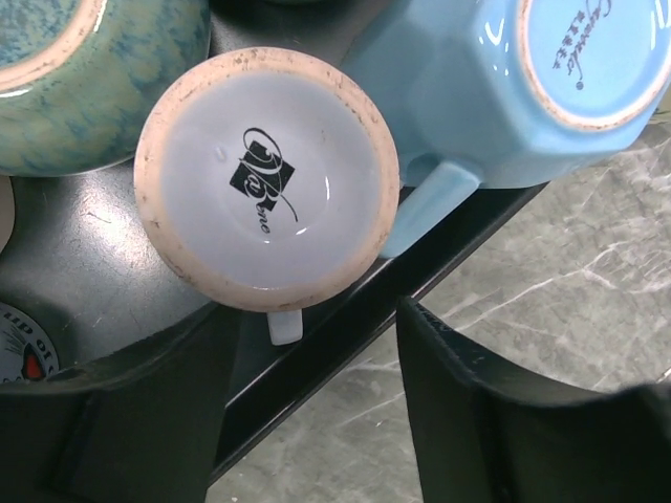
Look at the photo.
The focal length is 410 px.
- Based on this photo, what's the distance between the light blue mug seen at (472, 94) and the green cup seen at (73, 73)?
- Close to 9.8 cm.
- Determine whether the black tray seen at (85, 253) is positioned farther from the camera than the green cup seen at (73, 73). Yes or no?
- yes
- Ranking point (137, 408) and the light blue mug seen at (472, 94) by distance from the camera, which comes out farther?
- Farther: the light blue mug seen at (472, 94)
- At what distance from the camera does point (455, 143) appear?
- Close to 11.8 cm.
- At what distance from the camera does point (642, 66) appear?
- Somewhere near 10.2 cm.
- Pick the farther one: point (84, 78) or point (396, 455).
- Point (396, 455), I'd say.
